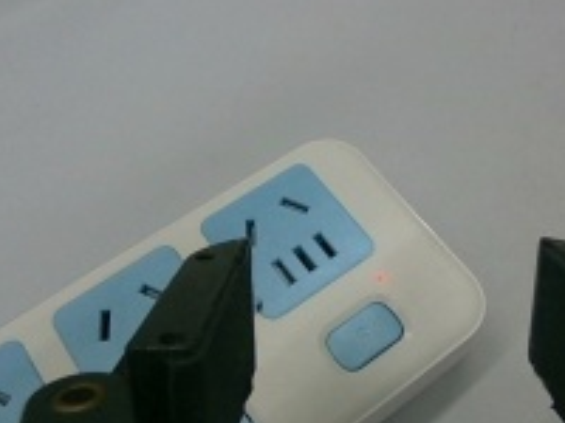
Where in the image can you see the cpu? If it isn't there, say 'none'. none
Can you see the power strip? yes
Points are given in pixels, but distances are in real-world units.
For the log: distance between the spot at pixel (408, 153) and the spot at pixel (1, 170)? 0.137 meters
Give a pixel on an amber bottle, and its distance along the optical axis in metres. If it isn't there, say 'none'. none
